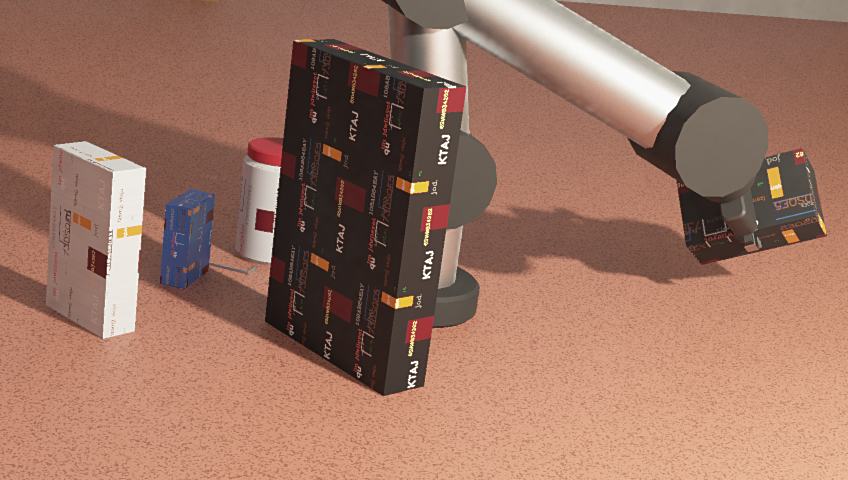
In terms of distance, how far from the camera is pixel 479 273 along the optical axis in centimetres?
165.2

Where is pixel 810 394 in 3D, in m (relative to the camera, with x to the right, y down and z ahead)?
(0.398, 0.159, 1.428)

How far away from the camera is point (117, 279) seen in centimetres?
131.9

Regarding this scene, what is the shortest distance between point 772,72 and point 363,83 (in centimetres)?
224.4

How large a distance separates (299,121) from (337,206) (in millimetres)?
96

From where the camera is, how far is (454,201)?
1432 millimetres

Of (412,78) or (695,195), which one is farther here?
(695,195)

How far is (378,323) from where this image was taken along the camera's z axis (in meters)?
1.281

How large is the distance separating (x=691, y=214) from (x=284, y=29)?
158.5cm

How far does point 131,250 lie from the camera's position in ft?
4.334

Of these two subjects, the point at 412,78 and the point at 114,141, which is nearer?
the point at 412,78

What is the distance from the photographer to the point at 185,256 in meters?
1.468

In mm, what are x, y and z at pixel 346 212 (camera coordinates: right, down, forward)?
(-73, -26, 1298)

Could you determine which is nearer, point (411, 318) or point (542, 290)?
point (411, 318)

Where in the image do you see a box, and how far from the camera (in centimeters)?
(363, 210), 127.9 centimeters

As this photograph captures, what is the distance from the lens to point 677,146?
1344 millimetres

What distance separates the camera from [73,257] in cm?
134.2

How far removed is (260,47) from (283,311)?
1.475 m
